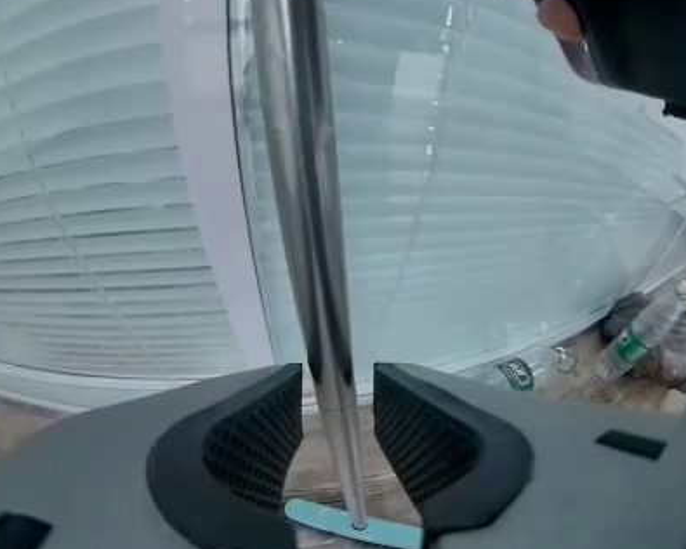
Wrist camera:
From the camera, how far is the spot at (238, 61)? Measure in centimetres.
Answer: 12.4
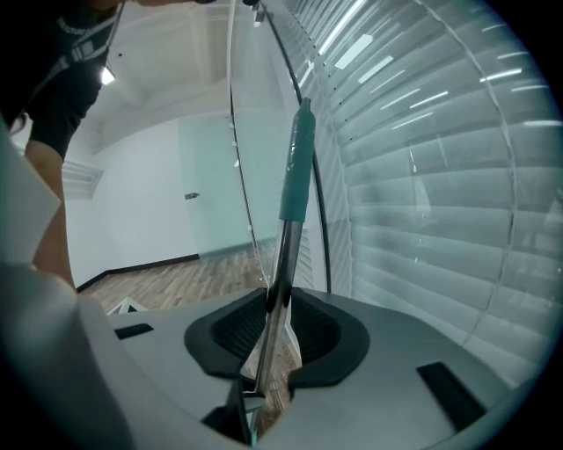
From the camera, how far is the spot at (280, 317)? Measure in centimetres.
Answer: 9.6
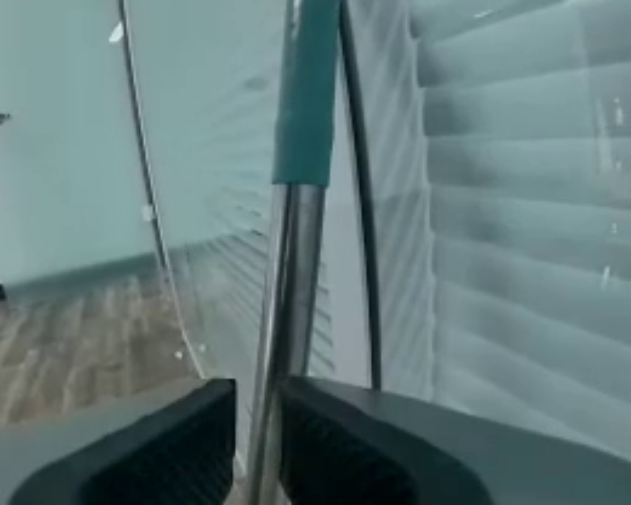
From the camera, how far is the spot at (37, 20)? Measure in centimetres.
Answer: 151.9
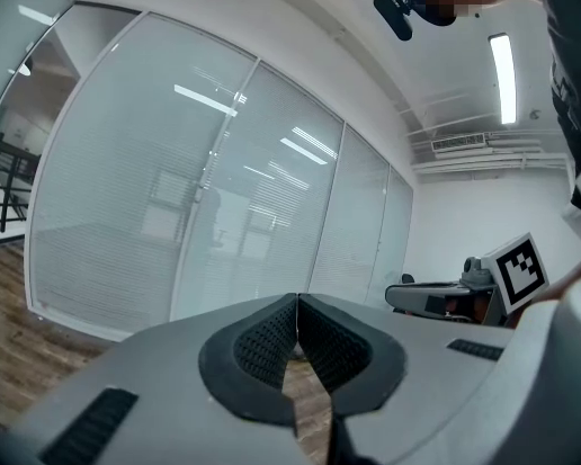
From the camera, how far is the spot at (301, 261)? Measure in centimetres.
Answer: 162.1
